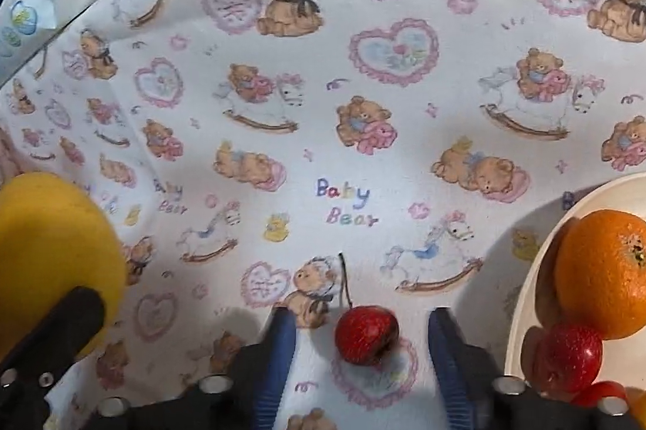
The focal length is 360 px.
Q1. Do you think the small red cherry is too wide for the gripper fingers if they open to 10 mm? Reply YES or NO.
A1. YES.

Q2. As the camera sees it, how much left or right, up or down, and forward or back does the small red cherry @ (366, 335) need to travel to get to the teddy-bear printed cloth @ (392, 92)?
A2. 12 mm to the right, then 100 mm up, then 19 mm forward.

